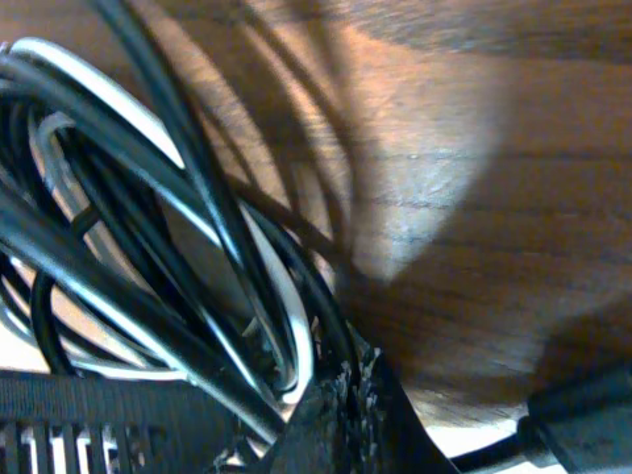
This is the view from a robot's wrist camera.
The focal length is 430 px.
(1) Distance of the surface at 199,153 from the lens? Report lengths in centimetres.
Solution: 8 cm
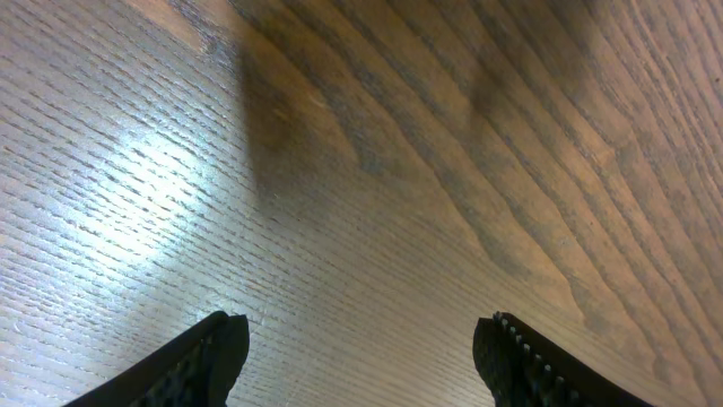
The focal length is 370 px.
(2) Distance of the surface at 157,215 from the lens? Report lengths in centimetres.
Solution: 13 cm
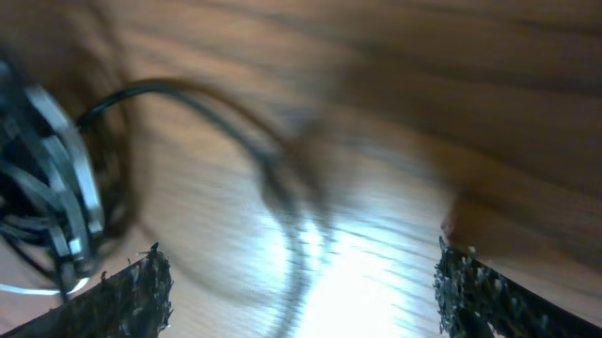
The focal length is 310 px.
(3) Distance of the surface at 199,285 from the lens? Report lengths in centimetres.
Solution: 15 cm
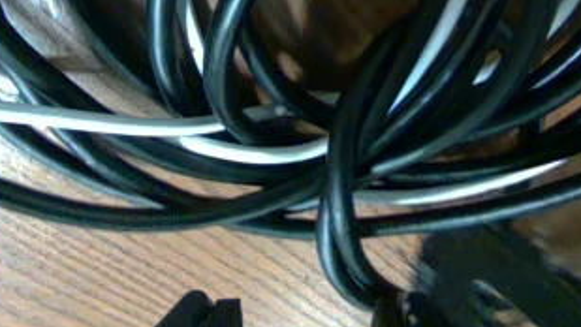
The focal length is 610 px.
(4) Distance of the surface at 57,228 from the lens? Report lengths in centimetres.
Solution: 14 cm
